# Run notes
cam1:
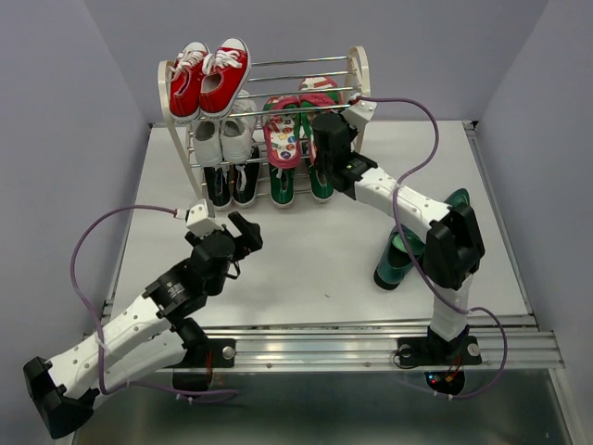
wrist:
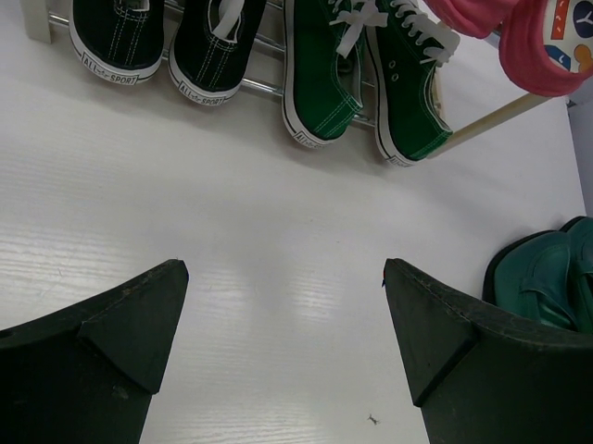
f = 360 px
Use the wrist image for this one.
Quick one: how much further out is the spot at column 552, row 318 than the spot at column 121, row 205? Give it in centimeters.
15.1 centimeters
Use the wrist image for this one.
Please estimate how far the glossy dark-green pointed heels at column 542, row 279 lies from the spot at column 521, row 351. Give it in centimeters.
50.1 centimeters
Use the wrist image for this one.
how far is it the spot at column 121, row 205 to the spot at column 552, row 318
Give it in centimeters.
50.6 centimeters
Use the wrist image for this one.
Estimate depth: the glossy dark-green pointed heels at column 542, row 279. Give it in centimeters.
47.1 centimeters
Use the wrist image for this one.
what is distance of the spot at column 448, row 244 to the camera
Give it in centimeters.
48.1 centimeters
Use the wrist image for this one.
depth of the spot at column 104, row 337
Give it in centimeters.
8.8 centimeters
